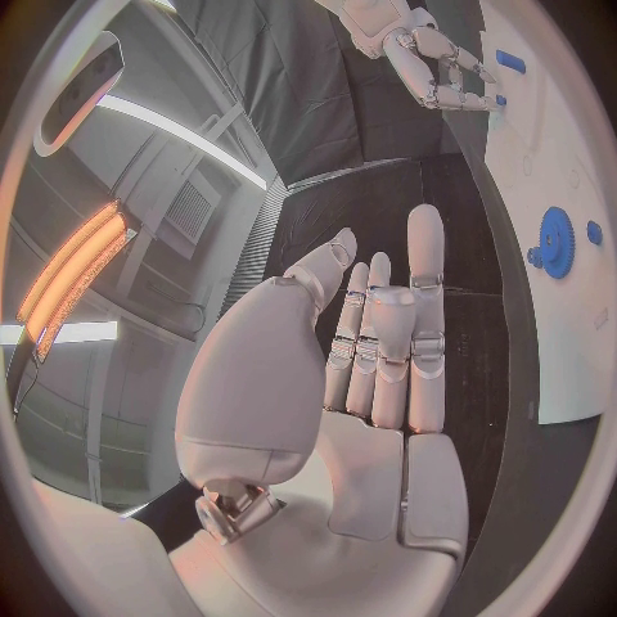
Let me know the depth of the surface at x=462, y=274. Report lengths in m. 0.606 m
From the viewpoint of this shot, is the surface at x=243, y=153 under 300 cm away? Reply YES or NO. YES
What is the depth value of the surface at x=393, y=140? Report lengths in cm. 86.9 cm
